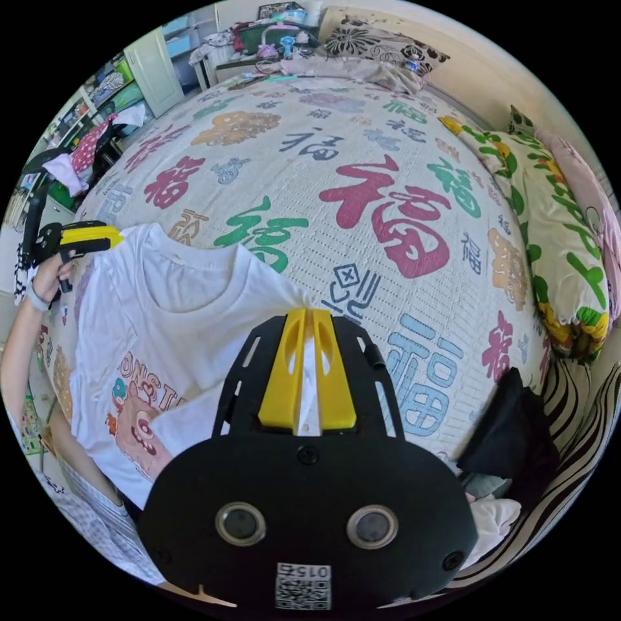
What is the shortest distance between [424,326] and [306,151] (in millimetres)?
309

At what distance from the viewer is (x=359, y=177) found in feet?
0.71

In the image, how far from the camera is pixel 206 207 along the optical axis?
0.20 m

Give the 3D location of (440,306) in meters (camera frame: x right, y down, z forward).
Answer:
(0.170, -0.009, 0.196)

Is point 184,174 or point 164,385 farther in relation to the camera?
point 184,174

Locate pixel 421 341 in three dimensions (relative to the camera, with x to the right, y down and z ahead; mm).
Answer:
(134, 33, 189)

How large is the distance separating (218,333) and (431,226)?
1.036 feet

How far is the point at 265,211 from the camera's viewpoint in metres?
0.20

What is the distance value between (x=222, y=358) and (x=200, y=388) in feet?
0.16

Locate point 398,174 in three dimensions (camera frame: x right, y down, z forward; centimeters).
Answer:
(14.6, -22.5, 22.2)

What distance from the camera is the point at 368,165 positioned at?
0.726ft

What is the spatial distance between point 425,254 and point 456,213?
5.50 inches

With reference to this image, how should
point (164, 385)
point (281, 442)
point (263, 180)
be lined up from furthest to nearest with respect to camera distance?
point (263, 180), point (164, 385), point (281, 442)

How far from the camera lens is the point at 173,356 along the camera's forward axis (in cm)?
17.7

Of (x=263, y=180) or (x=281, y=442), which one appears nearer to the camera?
(x=281, y=442)

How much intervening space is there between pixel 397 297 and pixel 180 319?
255 millimetres

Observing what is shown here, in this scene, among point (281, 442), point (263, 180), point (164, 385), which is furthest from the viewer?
point (263, 180)

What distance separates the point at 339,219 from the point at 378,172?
127 millimetres

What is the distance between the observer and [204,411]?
6.76 inches

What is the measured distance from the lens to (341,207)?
8.07 inches

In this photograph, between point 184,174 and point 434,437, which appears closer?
point 434,437

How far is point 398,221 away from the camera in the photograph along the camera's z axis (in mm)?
207

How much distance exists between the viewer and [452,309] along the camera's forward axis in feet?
0.65
